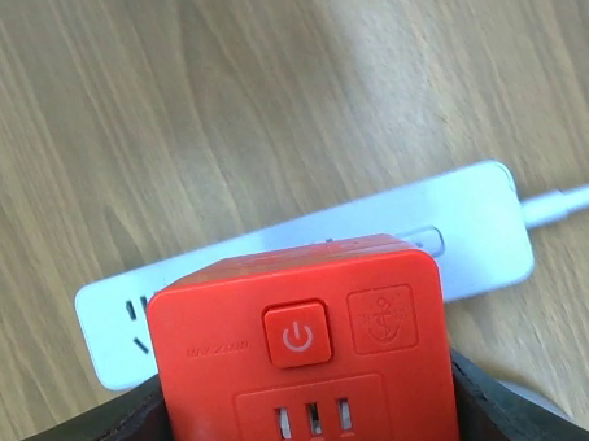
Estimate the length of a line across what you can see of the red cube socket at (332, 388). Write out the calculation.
Actual span ~ 5.8 cm
Edges: (169, 416), (451, 369)
Apparent span = sqrt((451 - 169)**2 + (416 - 369)**2) = 286 px
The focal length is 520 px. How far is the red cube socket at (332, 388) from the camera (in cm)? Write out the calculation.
Depth = focal length * actual span / apparent span = 520 * 5.8 / 286 = 10.5 cm
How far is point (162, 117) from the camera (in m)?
0.219
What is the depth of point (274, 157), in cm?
21.4
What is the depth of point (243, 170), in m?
0.216
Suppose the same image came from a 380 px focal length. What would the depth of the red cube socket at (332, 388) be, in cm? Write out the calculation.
Depth = focal length * actual span / apparent span = 380 * 5.8 / 286 = 7.7 cm
